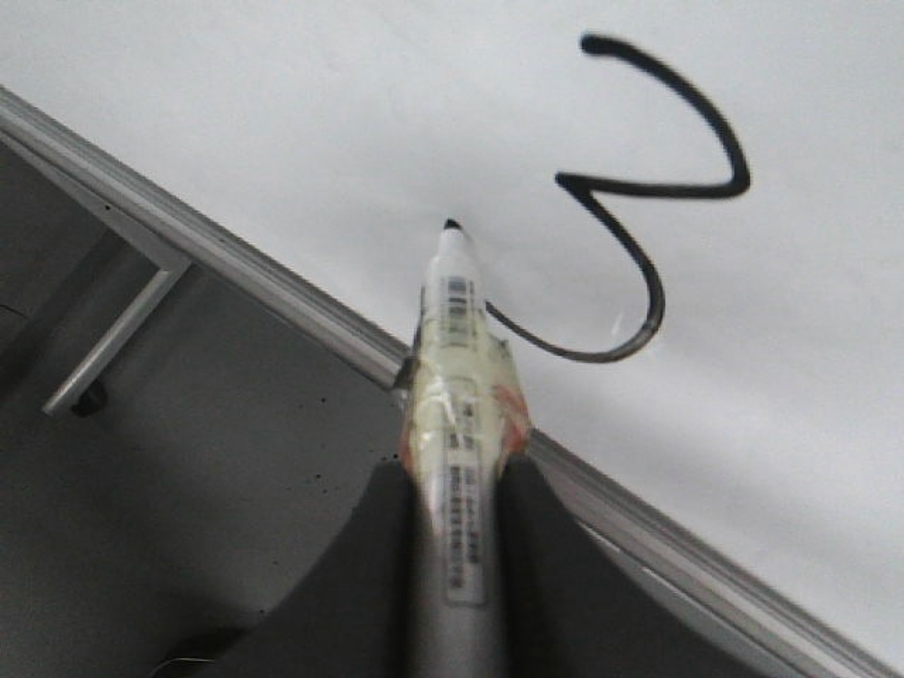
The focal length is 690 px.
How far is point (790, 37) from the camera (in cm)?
11.5
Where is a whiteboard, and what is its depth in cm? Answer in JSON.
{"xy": [328, 130], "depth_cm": 18.4}
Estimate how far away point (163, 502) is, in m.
1.05
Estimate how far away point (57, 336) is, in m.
1.09
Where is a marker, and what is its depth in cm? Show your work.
Pixel: (466, 415)
Endpoints: (401, 446), (507, 455)
Apparent span = √((507 − 401)² + (455 − 446)²) = 106 px
Actual span ≈ 1.8 cm
Distance from the camera = focal length × actual span / apparent span = 690 × 1.8 / 106 = 11.7 cm
